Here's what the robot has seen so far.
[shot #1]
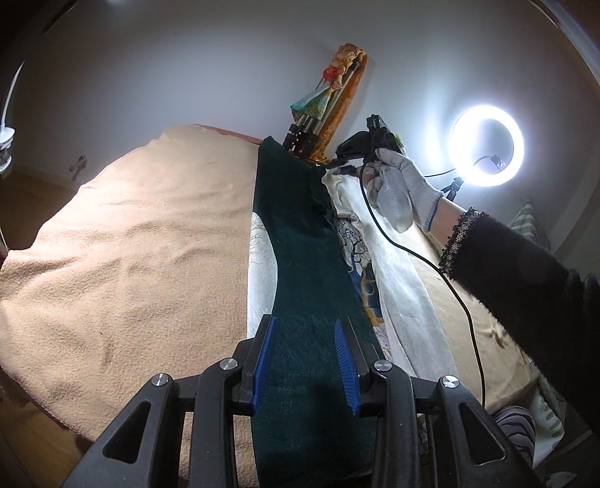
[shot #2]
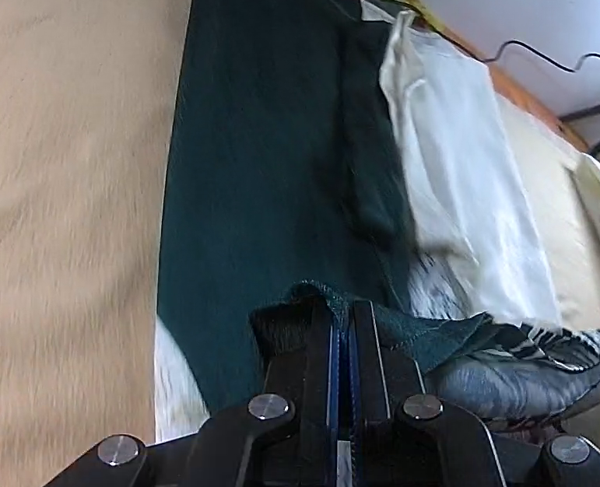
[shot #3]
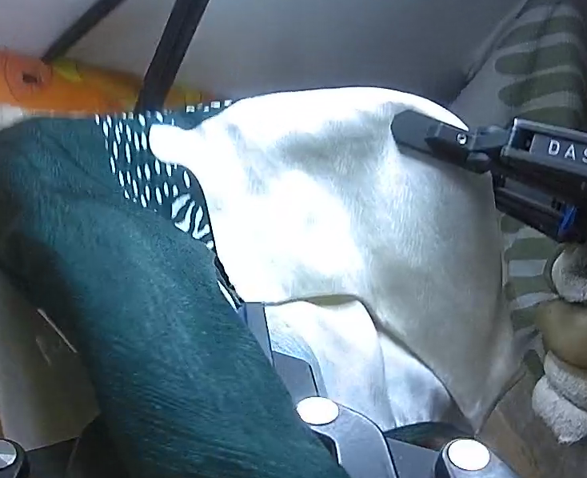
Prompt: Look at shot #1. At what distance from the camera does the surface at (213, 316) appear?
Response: Its depth is about 15.6 centimetres.

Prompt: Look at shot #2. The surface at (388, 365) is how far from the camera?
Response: Roughly 9.4 centimetres from the viewpoint.

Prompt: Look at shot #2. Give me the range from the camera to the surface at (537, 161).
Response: Somewhere near 41.1 centimetres.

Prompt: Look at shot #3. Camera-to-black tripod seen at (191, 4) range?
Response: Its depth is about 25.7 centimetres.

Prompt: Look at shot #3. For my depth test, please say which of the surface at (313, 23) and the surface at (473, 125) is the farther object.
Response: The surface at (473, 125), it's more distant.

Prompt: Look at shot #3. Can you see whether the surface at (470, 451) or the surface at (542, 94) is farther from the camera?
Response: That would be the surface at (542, 94).

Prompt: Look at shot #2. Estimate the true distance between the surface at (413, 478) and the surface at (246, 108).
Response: About 18.8 centimetres apart.

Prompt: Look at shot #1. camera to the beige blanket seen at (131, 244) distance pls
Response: Depth: 16.0 centimetres.

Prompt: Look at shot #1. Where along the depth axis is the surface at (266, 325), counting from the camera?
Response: 10.6 centimetres or so.

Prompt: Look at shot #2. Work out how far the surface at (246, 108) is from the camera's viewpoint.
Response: Roughly 22.1 centimetres from the viewpoint.

